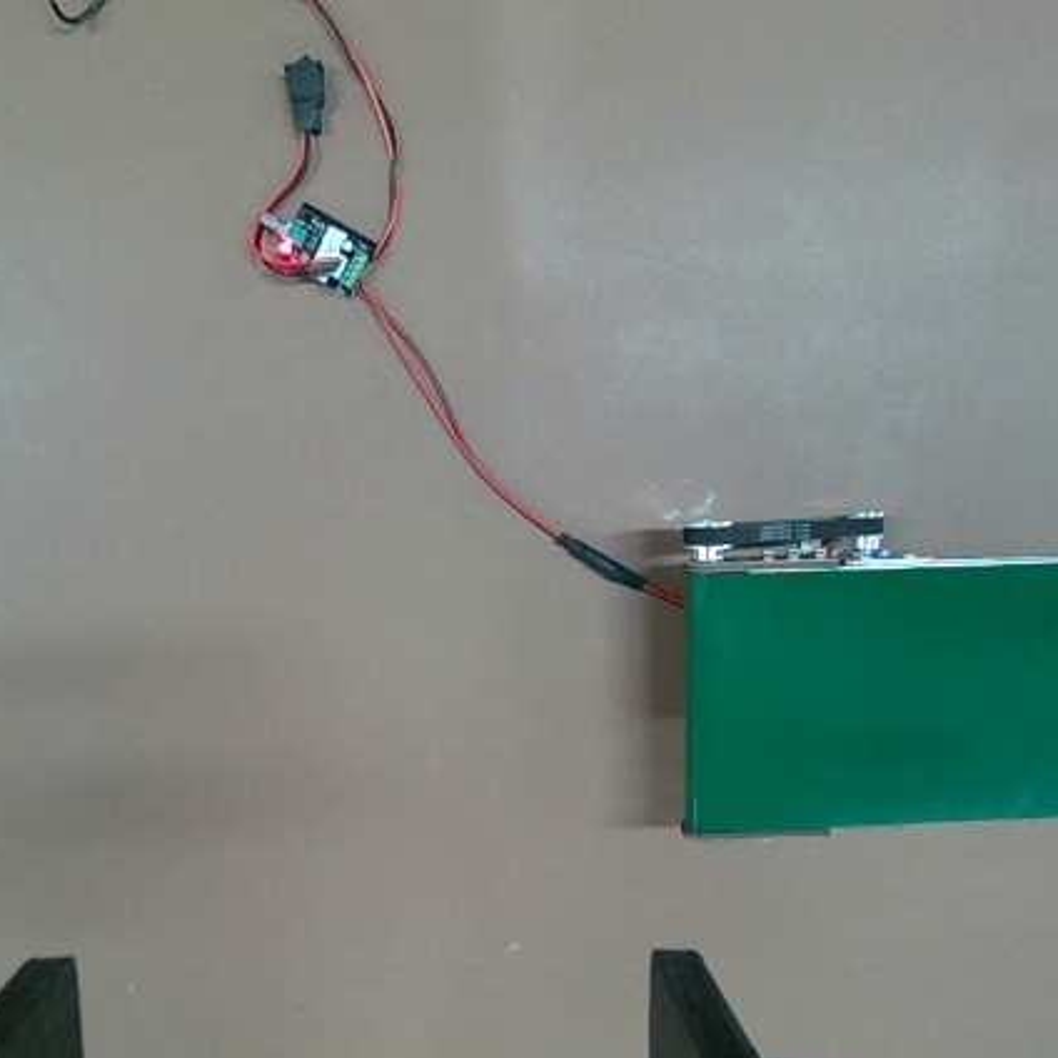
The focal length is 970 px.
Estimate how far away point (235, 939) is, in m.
0.628
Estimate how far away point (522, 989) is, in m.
0.636
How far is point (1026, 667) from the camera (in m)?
0.530
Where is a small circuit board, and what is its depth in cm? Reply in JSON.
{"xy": [333, 250], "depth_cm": 55.0}
